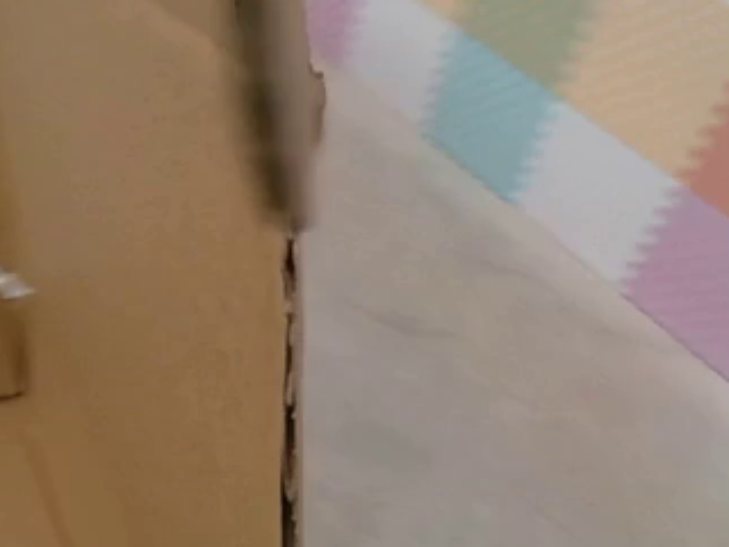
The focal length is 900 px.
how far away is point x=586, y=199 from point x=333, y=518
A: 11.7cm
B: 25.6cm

B

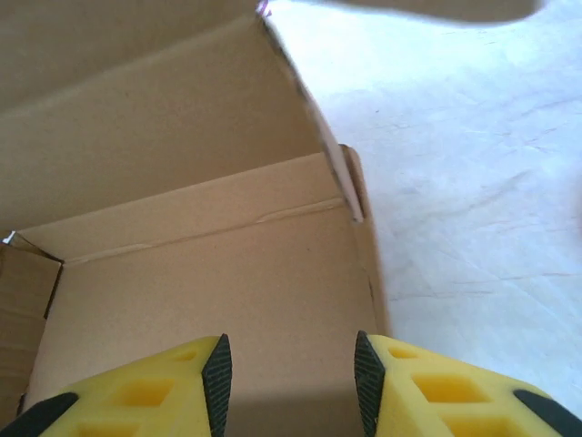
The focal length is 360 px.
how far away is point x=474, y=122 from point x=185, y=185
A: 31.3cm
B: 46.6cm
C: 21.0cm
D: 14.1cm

C

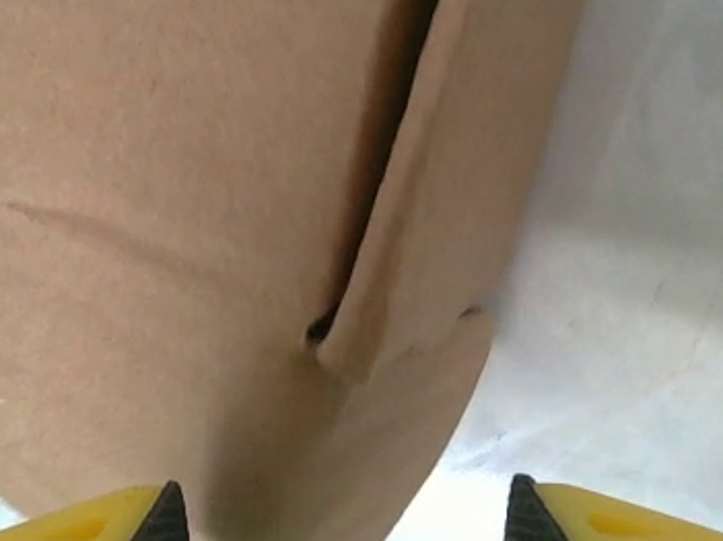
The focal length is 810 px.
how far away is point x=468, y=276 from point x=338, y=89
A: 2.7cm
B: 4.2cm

B

